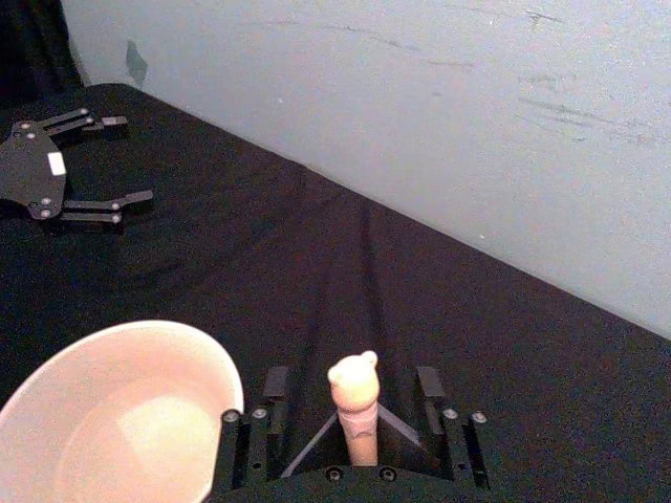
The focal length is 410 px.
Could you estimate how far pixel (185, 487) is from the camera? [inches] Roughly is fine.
Pixel (185, 487) sits about 10 inches away.

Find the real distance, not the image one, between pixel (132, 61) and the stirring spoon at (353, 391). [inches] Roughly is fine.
Estimated: 29 inches.

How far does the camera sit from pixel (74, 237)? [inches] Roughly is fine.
About 17 inches.

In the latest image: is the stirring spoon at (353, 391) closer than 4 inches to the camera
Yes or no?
No

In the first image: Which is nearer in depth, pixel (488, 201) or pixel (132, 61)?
Should be pixel (488, 201).

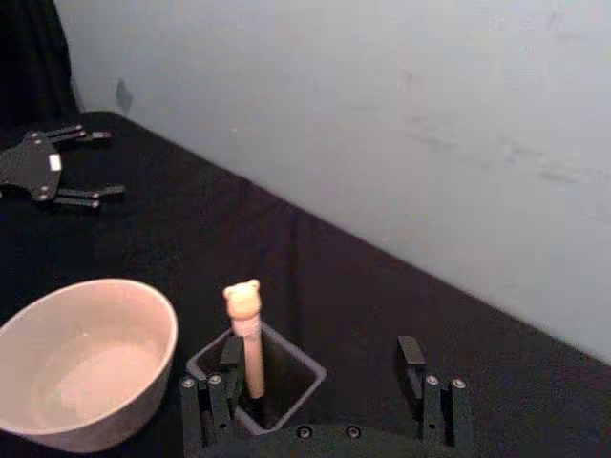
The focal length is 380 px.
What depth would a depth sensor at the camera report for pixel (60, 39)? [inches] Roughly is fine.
Depth: 32 inches.

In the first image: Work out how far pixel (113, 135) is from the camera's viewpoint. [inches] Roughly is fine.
13 inches or so.

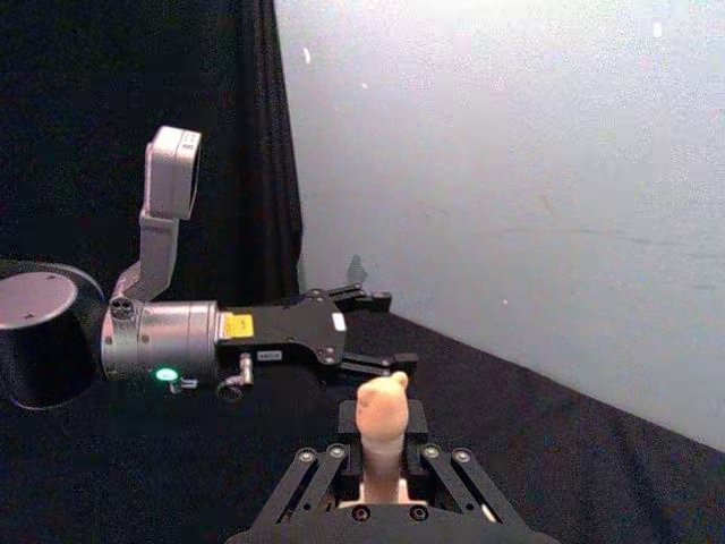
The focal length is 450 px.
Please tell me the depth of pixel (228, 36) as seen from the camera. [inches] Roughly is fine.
Estimated at 34 inches.

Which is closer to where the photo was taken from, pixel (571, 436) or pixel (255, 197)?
Looks like pixel (571, 436).

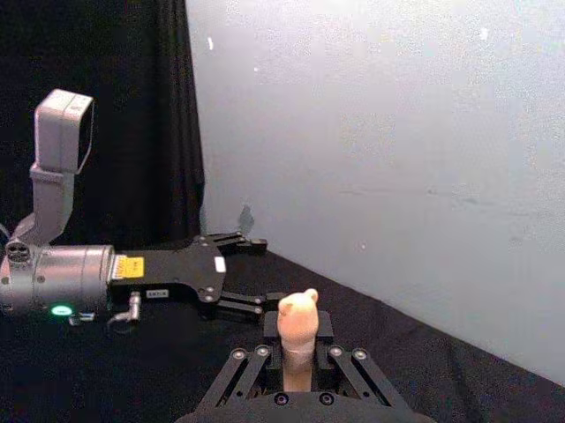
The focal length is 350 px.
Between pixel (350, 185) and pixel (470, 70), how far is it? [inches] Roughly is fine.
9 inches or so.

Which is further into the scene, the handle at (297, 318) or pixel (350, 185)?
Pixel (350, 185).

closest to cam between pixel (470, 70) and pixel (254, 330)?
Pixel (470, 70) is closer.

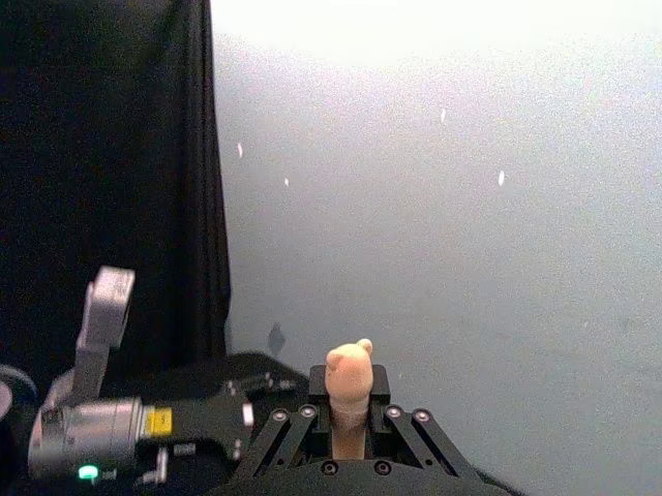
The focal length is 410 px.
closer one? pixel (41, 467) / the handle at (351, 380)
Should be the handle at (351, 380).

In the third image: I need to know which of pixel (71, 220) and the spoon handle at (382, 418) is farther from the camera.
The farther one is pixel (71, 220).

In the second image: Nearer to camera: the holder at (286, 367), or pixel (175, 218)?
The holder at (286, 367) is nearer the lens.

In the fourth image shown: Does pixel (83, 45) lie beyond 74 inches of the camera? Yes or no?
No

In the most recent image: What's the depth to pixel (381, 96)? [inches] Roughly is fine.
Roughly 23 inches.

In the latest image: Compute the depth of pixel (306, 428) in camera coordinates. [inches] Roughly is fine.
5 inches, roughly.

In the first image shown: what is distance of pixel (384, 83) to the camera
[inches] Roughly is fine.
The camera is 16 inches from pixel (384, 83).

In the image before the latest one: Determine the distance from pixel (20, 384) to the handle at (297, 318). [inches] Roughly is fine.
Somewhere around 15 inches.

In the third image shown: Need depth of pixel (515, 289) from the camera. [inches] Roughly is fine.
Its depth is about 21 inches.

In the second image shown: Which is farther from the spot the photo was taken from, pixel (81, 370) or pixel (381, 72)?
I'd go with pixel (381, 72).

